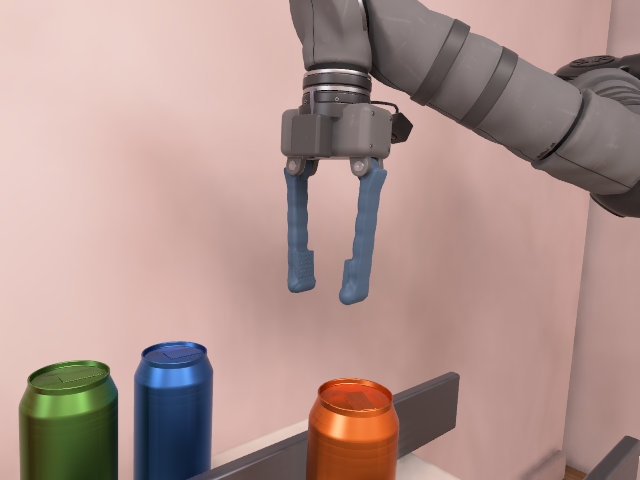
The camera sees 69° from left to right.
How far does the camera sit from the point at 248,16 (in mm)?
690

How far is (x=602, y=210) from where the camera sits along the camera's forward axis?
1732 millimetres

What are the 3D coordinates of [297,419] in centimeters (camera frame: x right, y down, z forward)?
(-4.1, 32.6, 85.1)

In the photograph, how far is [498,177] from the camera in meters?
1.245

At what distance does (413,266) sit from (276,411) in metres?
0.431

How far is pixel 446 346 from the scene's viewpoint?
116.6cm

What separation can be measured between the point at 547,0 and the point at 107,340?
1409 millimetres

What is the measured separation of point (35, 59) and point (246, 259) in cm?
37.5

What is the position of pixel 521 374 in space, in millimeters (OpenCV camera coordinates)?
(640, 427, 1488)

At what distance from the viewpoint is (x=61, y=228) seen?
0.556 m

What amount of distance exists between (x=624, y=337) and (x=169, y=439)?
1839 millimetres

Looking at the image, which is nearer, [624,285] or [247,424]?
[247,424]

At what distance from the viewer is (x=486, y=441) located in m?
1.376

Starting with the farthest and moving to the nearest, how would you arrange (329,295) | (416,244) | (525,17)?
(525,17) → (416,244) → (329,295)

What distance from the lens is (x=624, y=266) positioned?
168.6cm

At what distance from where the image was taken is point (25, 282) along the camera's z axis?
21.14 inches

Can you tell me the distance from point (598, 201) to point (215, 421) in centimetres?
60.8

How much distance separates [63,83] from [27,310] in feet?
0.870

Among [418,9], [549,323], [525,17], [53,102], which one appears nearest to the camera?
[418,9]

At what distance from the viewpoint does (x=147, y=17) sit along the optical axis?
23.39 inches

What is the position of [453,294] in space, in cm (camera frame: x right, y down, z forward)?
(33.1, 13.5, 116.0)

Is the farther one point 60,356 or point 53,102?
point 60,356

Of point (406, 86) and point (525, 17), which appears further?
point (525, 17)
